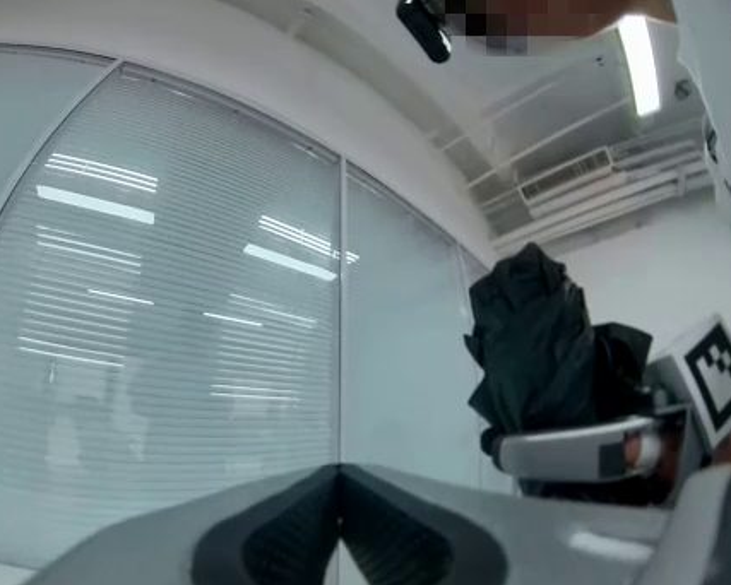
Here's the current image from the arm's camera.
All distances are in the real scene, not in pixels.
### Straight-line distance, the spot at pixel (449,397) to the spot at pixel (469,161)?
About 279 cm.

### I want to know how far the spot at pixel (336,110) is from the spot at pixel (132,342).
It comes to 191 cm.

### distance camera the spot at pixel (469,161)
Maybe 302 cm.

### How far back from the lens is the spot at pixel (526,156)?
Depth: 284 cm.

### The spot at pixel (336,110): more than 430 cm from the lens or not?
no

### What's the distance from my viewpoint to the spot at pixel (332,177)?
The depth is 139 cm.

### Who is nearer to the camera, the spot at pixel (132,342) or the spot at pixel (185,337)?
The closer one is the spot at pixel (132,342).

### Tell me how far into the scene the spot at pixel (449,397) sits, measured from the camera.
Maybe 151 cm.

